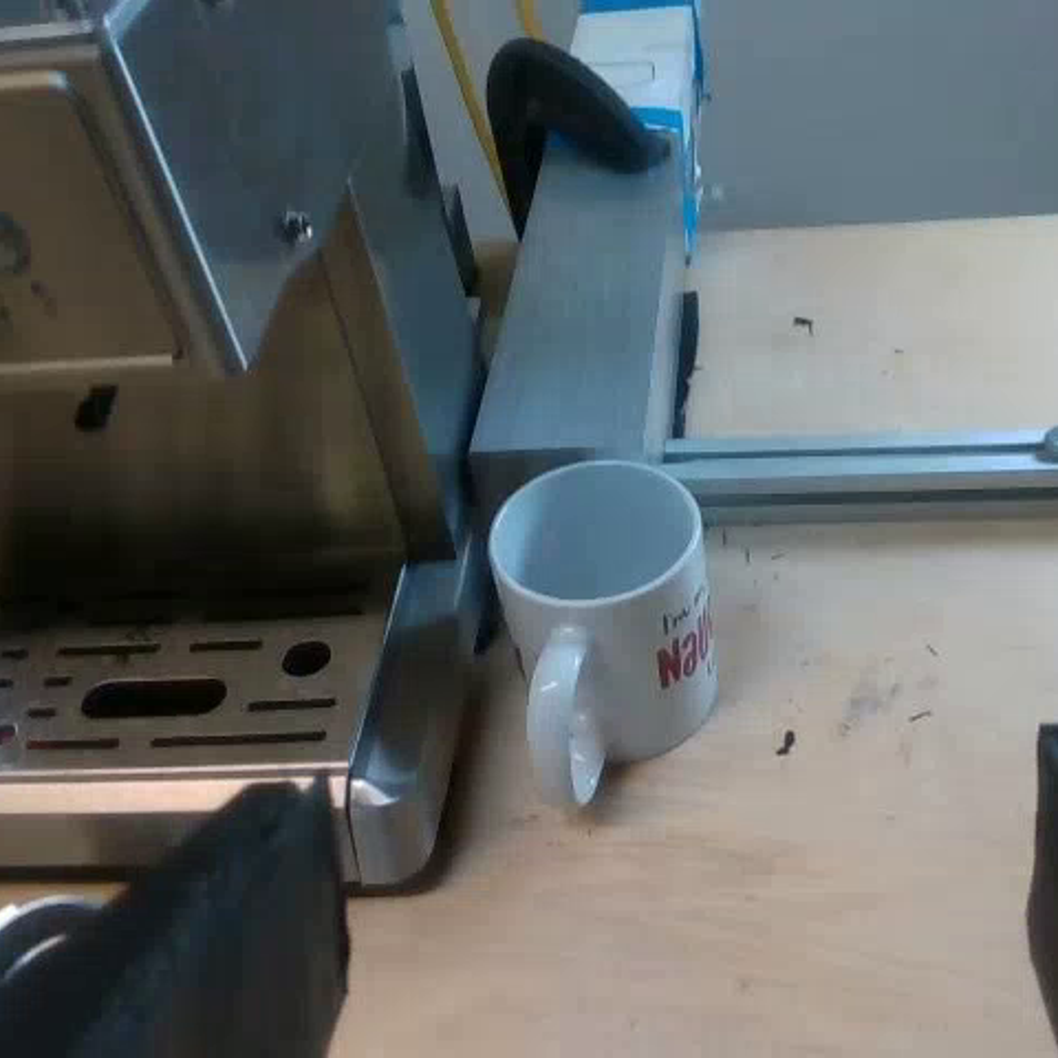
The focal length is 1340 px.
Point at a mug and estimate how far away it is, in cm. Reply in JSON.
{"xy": [598, 541], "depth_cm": 55.3}
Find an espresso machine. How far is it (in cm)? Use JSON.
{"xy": [206, 375], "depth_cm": 37.4}
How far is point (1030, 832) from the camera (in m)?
0.503
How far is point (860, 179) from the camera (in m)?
1.448
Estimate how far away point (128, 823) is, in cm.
49.3
